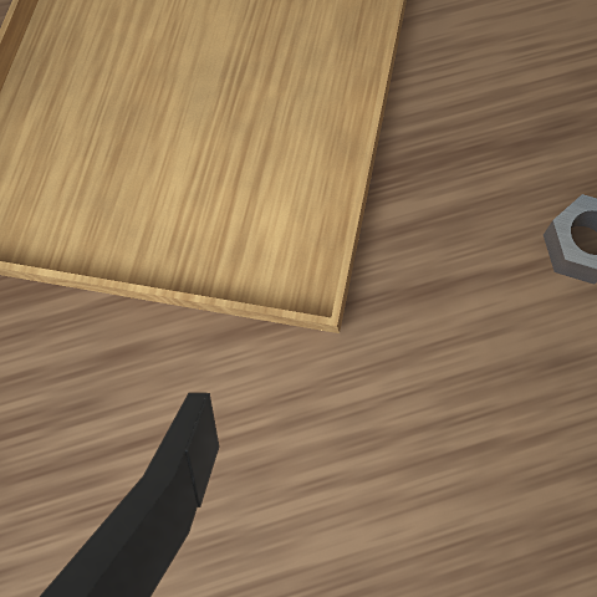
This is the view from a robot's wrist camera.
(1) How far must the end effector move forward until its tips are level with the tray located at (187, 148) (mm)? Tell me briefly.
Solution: Approx. 232 mm.
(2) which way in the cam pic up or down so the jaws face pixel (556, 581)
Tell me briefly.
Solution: Shift down.
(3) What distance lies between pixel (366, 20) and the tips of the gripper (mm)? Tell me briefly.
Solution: 301 mm, roughly.
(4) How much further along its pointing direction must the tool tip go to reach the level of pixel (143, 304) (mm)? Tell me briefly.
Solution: About 168 mm along the axis.
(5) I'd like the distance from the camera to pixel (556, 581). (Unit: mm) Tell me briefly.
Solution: Estimated at 277 mm.
